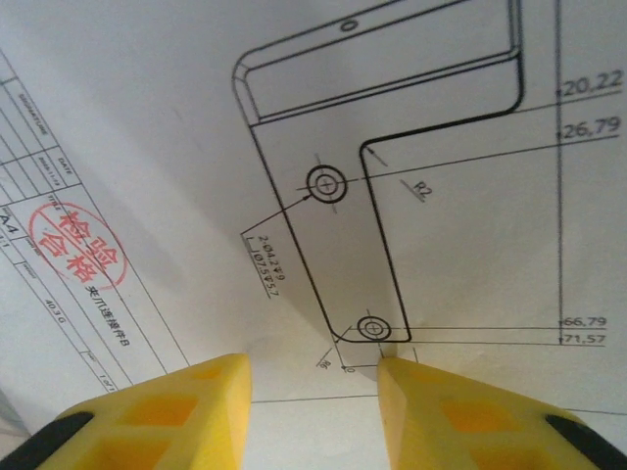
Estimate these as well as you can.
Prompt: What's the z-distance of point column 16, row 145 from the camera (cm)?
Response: 8.6 cm

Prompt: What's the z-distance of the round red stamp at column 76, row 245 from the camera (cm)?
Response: 9.9 cm

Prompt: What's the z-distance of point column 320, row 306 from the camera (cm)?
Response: 8.6 cm

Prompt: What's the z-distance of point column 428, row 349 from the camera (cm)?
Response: 8.3 cm

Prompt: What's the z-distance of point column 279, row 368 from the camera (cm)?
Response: 10.2 cm

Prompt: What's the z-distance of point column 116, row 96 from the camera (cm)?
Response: 7.2 cm

